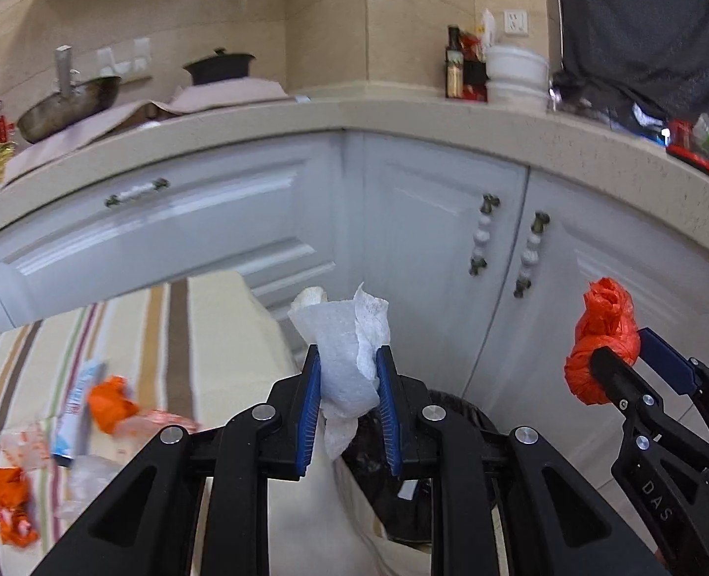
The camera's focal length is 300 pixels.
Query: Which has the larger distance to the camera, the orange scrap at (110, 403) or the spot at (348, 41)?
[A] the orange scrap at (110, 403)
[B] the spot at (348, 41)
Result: B
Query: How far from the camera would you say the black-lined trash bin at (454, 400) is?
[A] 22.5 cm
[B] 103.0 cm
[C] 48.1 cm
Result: C
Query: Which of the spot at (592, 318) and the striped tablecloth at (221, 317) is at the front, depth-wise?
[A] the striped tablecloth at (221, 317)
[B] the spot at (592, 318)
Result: B
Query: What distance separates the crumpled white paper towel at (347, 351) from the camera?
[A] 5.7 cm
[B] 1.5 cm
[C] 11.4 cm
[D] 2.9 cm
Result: C
